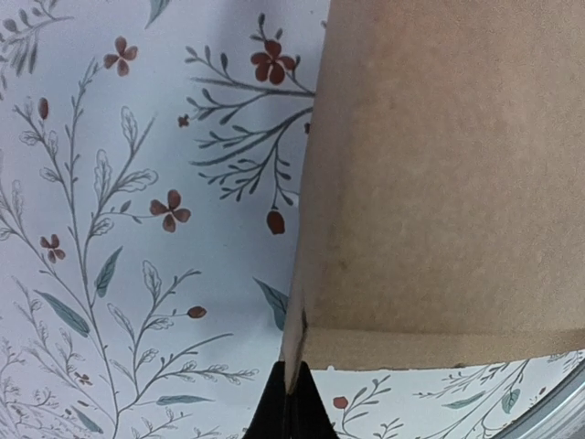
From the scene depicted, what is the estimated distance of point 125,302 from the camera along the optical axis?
0.374 ft

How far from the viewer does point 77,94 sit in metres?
0.085

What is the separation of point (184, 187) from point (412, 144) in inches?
2.81

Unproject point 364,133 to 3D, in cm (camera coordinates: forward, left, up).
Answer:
(8.1, -2.0, 2.2)

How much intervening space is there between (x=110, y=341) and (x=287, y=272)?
0.310 feet

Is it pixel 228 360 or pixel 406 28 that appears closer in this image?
pixel 406 28

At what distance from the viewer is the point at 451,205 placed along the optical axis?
0.087m

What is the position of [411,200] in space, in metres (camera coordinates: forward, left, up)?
(0.087, -0.036, 0.004)

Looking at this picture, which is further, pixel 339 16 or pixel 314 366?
pixel 314 366

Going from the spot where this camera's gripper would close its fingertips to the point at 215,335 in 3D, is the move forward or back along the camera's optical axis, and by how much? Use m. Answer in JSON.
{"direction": "forward", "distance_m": 0.026}

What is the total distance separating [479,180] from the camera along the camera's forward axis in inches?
3.32

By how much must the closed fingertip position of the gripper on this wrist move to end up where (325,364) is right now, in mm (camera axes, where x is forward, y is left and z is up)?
(24, -14, -9)

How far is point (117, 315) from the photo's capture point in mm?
117

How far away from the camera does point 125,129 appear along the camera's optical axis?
3.55 inches

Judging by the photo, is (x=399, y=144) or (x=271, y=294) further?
(x=271, y=294)

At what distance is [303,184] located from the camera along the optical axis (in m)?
0.097

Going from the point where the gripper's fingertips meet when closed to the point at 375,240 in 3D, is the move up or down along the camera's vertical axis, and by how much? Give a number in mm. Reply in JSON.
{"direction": "up", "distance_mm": 45}

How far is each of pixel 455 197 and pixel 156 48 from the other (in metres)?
0.103

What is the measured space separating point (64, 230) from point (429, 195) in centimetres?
13.3

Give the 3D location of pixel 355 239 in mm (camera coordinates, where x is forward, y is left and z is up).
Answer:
(91, -19, -7)

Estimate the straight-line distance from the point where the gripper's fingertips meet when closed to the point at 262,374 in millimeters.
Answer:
40

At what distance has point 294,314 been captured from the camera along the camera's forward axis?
108 millimetres

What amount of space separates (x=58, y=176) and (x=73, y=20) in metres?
0.058

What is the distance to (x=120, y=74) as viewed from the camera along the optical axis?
8.4 cm

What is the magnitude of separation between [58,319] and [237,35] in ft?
0.491
